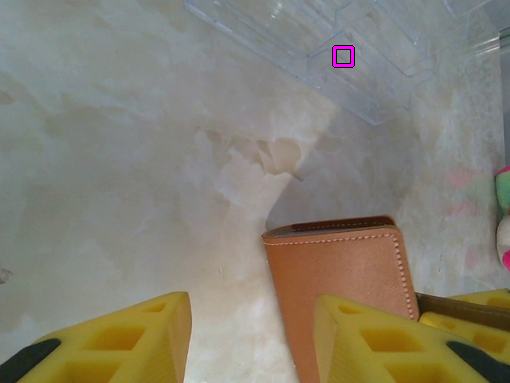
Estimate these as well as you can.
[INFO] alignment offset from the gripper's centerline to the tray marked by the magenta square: Right 7.6 centimeters, up 6.1 centimeters
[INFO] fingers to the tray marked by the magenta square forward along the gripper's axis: 21.8 centimeters
